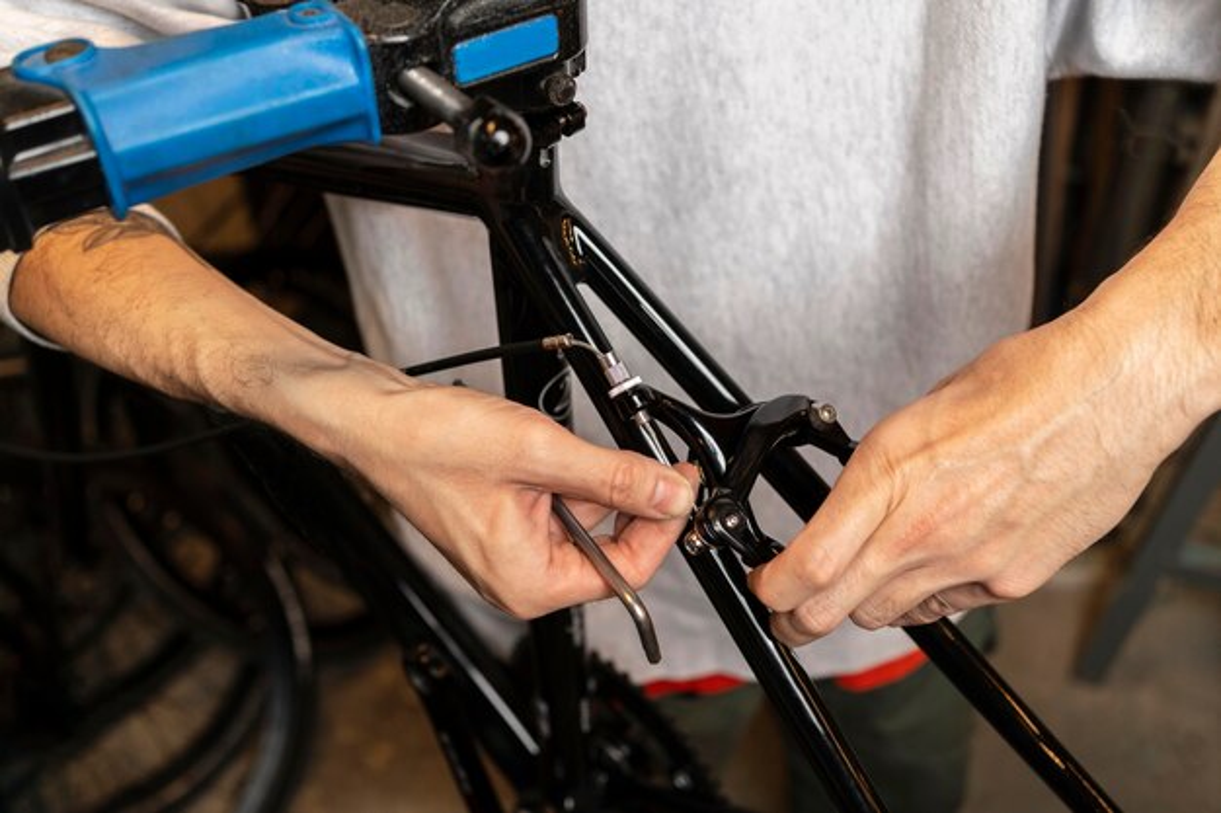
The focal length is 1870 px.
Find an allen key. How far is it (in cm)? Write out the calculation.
Pixel: (611, 580)
Opposite edges: (552, 496), (660, 661)
Size in the image = sqrt((660 - 552)^2 + (661 - 496)^2) = 197 px
Physical size: about 8.0 cm
Depth = focal length * physical size / size in the image = 1870 * 8.0 / 197 = 75.9 cm
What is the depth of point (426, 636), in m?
1.04
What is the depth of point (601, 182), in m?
0.96
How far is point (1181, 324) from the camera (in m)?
0.74
